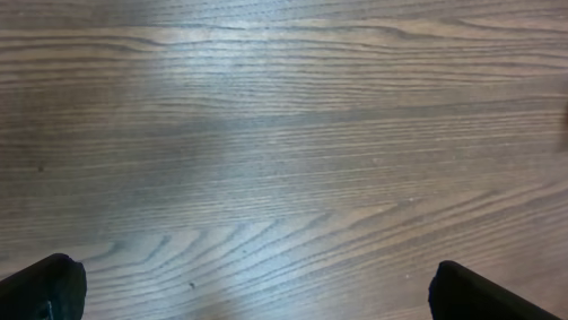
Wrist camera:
**Between the point at (x=547, y=300) and the point at (x=420, y=59), how far is it in centimetres? Just the number.**
34.8

**How much distance separates the camera from the point at (x=82, y=49) in centimetres? Just the number.**
24.0

**Give the depth of the point at (x=17, y=143) relative to the camera. (Unit: centimetres) Just the number.**
24.4

